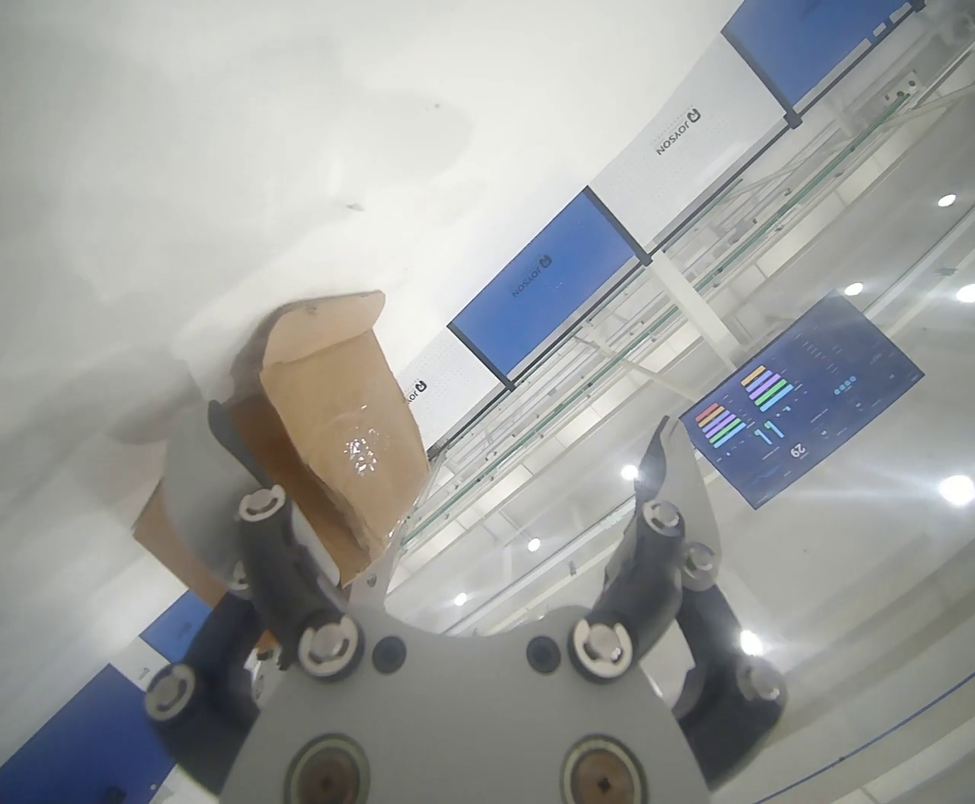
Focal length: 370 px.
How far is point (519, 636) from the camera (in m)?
0.06
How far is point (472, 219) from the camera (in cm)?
20.4
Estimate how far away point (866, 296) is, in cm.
309.2
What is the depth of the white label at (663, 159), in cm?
250.0
